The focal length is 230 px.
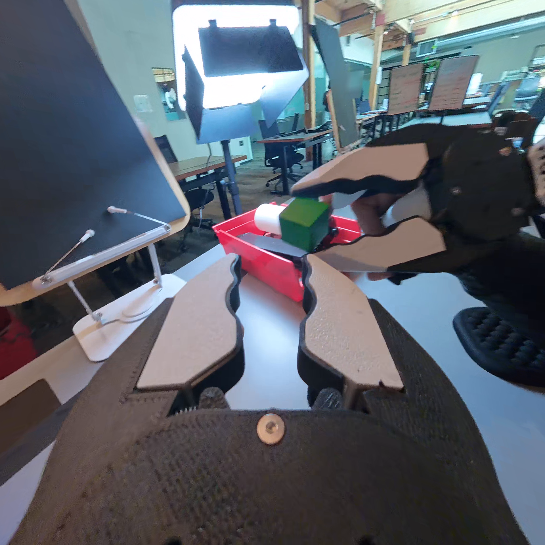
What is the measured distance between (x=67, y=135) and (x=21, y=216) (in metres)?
0.146

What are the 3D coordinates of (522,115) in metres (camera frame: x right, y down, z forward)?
(1.816, -1.144, 1.661)

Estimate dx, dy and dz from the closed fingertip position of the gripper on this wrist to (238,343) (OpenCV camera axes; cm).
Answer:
(-1.1, 3.2, -7.0)

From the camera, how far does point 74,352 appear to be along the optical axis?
1.379ft

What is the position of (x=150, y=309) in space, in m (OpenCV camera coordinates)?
(-0.257, 0.079, 0.482)

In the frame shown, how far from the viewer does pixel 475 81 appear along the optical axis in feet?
13.893

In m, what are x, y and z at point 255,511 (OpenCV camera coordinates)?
(-0.003, 0.041, 0.039)

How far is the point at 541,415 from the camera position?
256mm

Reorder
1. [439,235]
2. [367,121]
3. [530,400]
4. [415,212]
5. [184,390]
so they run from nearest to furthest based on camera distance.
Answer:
[184,390] < [439,235] < [415,212] < [530,400] < [367,121]

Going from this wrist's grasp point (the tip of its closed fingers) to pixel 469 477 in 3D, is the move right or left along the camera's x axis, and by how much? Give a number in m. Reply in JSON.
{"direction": "right", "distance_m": 0.040}

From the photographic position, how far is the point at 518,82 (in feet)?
13.955

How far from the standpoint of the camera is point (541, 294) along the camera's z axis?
9.17 inches

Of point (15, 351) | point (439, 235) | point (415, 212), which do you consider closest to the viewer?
point (439, 235)

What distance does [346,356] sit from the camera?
0.230 ft

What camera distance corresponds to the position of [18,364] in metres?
1.246

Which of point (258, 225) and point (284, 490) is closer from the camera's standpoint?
point (284, 490)

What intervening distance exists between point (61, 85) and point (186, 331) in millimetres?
521

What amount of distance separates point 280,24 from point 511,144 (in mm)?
433

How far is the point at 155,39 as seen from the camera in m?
3.894

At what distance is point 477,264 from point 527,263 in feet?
0.147

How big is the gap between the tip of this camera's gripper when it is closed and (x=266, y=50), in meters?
0.425

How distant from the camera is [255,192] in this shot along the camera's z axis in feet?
12.699

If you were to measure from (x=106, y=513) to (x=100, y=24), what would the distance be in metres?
5.543

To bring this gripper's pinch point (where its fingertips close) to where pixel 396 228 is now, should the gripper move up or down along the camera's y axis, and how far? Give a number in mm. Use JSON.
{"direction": "up", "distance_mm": 20}

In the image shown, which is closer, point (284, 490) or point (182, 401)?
point (284, 490)

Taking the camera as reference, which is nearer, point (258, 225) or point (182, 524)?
point (182, 524)

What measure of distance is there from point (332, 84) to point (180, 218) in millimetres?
863
